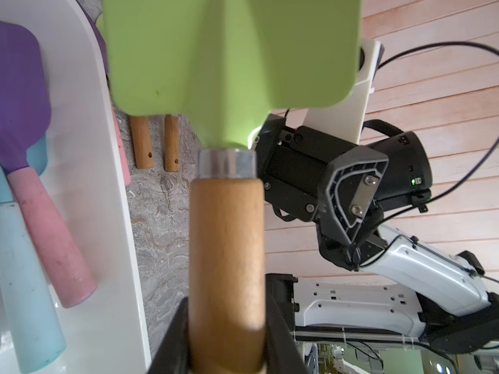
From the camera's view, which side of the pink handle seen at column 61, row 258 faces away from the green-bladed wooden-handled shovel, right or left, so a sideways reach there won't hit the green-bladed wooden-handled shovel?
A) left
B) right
A)
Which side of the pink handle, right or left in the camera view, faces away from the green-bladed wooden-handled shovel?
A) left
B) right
A)
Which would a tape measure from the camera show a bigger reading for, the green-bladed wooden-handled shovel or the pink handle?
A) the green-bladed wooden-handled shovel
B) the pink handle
B)
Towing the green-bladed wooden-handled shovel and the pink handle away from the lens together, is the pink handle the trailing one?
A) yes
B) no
B)
